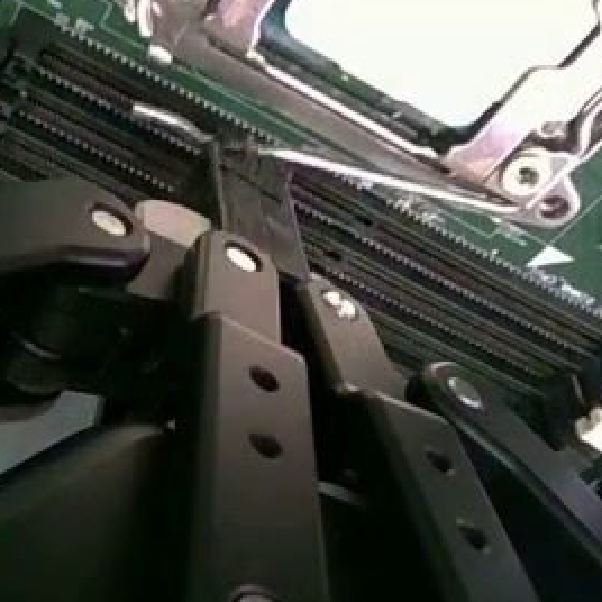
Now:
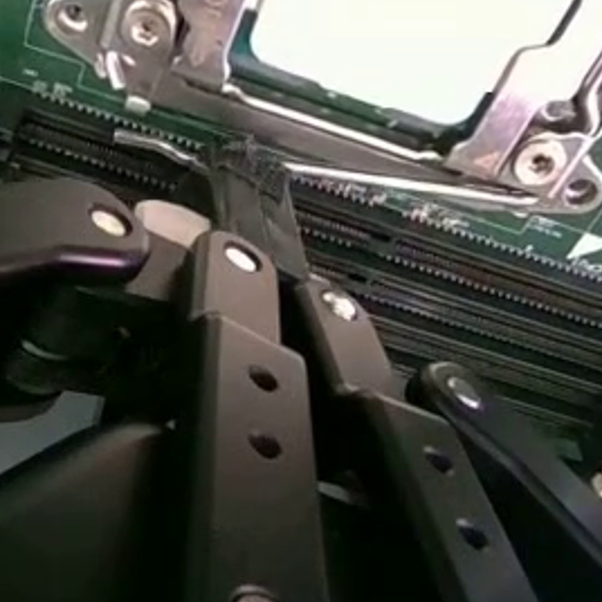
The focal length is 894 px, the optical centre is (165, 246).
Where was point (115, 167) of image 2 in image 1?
[126, 113]
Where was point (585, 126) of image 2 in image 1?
[573, 148]
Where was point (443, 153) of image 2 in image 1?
[440, 152]
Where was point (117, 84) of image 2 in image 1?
[145, 32]
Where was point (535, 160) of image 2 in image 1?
[522, 172]
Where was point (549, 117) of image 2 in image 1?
[543, 135]
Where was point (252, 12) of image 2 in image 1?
out of view
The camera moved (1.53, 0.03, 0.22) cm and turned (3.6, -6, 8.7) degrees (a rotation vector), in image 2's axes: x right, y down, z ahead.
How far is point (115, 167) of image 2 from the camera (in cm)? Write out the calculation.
Match in image 1: (126, 113)
Lens distortion: small
Corrected for the turn = (126, 113) rotated by (-3.6, 6, -8.7) degrees = (204, 170)
Shift in x = 204 - 115 = 89 px
Pixels from centre = 204 - 165 = 39 px
Depth = (focal length * move right - pixels from centre * move ahead) / shift = (894 * 1.53 - 39 * 0.22) / 89 = (1367.82 - 8.58) / 89 = 1359.24 / 89 = 15.3 cm
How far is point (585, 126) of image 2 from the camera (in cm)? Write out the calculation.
Match in image 1: (573, 148)
Lens distortion: small
Corrected for the turn = (573, 148) rotated by (-3.6, 6, -8.7) degrees = (672, 130)
Shift in x = 672 - 585 = 87 px
Pixels from centre = 672 - 165 = 507 px
Depth = (focal length * move right - pixels from centre * move ahead) / shift = (894 * 1.53 - 507 * 0.22) / 87 = (1367.82 - 111.54) / 87 = 1256.28 / 87 = 14.4 cm
